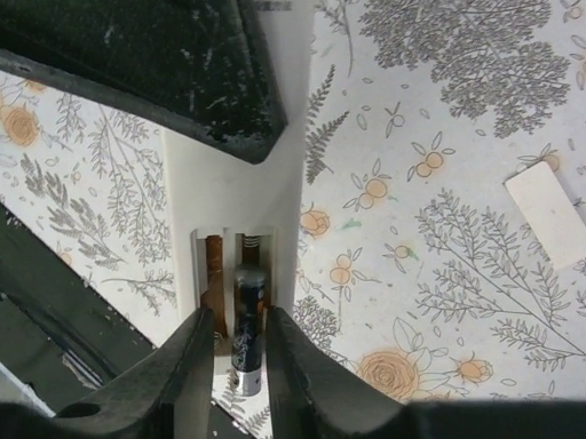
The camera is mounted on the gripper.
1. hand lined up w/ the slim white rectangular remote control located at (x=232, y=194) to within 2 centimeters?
No.
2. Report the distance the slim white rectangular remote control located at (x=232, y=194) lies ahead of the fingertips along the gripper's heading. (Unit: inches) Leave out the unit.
0.4
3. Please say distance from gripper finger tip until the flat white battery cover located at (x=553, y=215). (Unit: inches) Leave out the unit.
8.8
